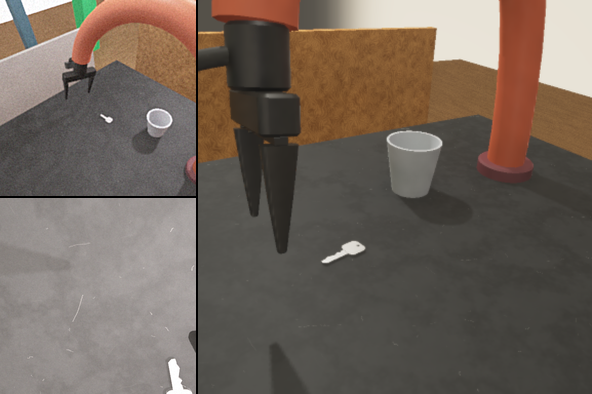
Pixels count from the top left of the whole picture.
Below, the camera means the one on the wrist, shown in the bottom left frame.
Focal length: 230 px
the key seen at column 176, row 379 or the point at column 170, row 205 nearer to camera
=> The point at column 170, row 205, it seems.
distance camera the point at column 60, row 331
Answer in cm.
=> About 21.3 cm from the camera.
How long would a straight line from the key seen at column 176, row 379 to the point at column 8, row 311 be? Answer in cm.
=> Best guess: 16.2 cm.
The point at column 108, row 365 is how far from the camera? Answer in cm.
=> I'd say 21.7 cm.
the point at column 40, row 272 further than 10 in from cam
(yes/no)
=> no
